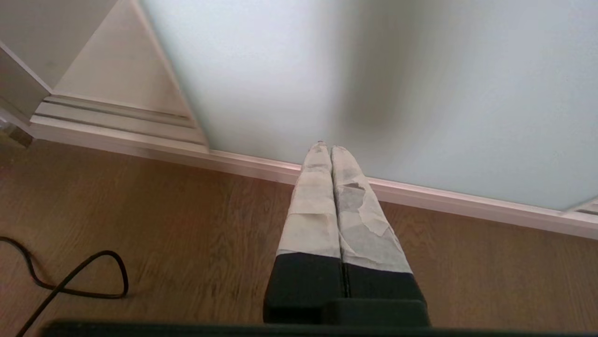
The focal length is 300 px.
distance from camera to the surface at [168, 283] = 62.4 cm
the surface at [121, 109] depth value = 72.7 cm
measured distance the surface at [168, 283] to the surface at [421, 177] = 56.5 cm
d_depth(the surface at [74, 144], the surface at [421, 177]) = 13.8 cm
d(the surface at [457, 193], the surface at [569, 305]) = 34.3 cm
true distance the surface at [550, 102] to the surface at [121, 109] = 83.4 cm
